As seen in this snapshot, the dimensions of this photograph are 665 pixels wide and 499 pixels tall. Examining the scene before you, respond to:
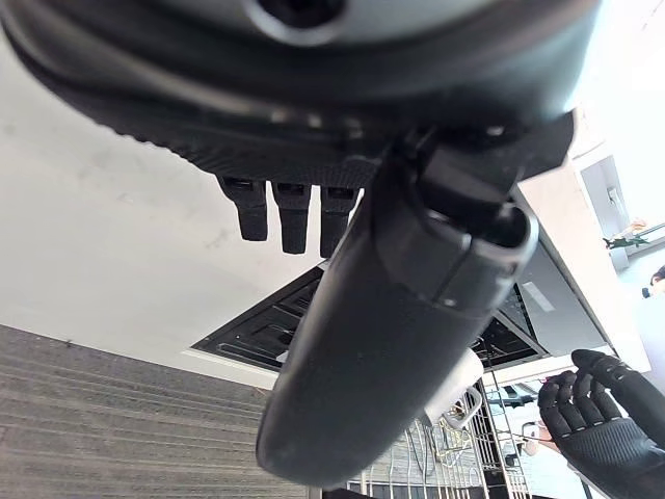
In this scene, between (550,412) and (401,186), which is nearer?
(401,186)

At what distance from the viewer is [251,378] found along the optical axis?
0.78m

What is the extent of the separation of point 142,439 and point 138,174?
553 millimetres

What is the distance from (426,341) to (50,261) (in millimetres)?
501

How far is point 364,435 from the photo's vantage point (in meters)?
0.08

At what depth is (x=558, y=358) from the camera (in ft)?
2.48

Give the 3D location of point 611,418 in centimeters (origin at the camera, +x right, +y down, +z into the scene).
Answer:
(27.5, 16.4, 32.9)

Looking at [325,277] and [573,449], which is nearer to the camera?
[325,277]

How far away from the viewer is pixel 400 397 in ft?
0.24

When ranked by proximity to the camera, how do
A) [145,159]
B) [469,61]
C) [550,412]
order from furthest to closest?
[550,412] > [145,159] > [469,61]

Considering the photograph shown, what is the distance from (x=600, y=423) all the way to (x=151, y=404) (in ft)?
2.42

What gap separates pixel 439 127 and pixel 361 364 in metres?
0.05

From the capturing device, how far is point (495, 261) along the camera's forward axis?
53 millimetres

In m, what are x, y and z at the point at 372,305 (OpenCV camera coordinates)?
(0.005, 0.009, 0.064)

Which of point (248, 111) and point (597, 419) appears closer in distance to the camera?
point (248, 111)

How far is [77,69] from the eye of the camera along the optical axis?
0.04 metres

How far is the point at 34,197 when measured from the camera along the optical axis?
0.31 m

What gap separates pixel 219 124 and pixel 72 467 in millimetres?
721

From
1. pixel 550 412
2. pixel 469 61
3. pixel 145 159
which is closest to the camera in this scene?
pixel 469 61

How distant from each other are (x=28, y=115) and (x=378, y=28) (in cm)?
33.4

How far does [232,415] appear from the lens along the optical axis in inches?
29.77

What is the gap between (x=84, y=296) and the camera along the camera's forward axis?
0.46 meters

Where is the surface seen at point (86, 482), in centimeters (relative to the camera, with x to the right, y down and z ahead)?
(-42.8, 36.3, 51.3)
